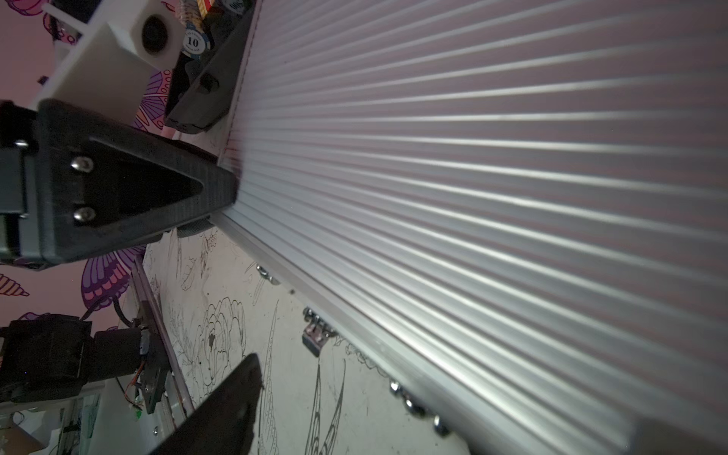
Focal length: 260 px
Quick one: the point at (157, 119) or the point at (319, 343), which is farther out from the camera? the point at (157, 119)
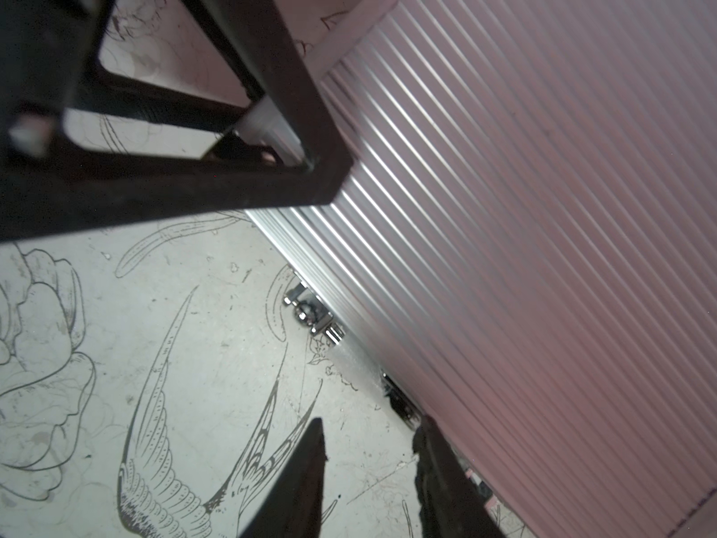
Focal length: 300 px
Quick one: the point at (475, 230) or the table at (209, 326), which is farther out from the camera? the table at (209, 326)
